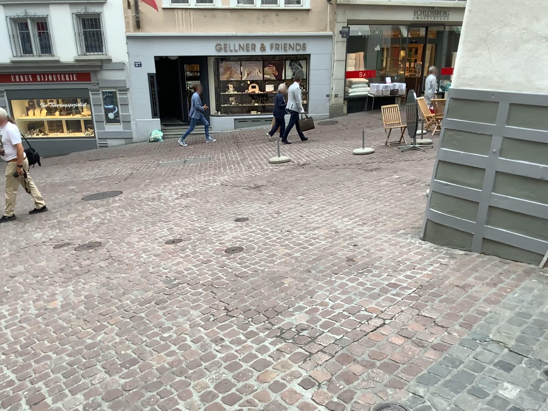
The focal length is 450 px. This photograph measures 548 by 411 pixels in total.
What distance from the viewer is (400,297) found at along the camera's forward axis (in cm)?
312

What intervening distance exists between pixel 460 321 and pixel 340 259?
1358 millimetres

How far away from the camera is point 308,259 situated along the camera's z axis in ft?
13.3

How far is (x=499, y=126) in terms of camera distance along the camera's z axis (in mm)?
3562

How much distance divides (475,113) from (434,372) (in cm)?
230

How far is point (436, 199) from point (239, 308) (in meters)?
2.08

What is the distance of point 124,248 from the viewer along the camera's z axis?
4.96m

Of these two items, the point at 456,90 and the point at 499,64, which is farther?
the point at 456,90

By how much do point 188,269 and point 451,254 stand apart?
7.50 feet

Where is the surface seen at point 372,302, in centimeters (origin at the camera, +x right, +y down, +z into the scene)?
(71, 66, 312)

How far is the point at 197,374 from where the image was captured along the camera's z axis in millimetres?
2545

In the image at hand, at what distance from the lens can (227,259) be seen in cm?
430

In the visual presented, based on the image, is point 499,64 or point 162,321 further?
point 499,64

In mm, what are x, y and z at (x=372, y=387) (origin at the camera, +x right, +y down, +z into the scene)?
(513, 904, 2260)

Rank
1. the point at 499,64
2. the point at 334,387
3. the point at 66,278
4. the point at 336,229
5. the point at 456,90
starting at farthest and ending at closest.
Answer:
the point at 336,229, the point at 66,278, the point at 456,90, the point at 499,64, the point at 334,387

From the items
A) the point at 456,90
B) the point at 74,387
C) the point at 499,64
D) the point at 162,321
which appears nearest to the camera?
the point at 74,387

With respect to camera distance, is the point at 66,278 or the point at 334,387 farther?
the point at 66,278

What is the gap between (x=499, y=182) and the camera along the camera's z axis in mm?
3623

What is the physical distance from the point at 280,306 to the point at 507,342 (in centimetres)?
143

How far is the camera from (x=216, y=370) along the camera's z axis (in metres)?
2.56

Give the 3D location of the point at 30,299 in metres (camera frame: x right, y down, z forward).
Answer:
(-2.06, 0.81, 3.92)

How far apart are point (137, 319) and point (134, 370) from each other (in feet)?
2.27

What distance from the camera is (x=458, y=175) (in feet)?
12.8
